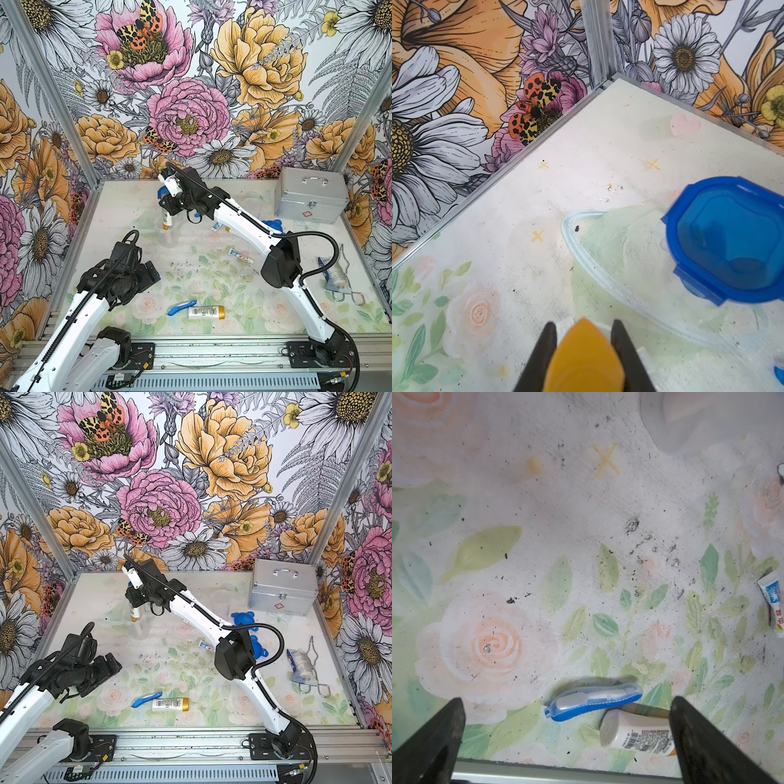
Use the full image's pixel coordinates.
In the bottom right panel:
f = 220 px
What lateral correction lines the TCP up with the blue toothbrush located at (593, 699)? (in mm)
Right 23 mm
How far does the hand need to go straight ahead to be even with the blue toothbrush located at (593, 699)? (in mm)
86 mm
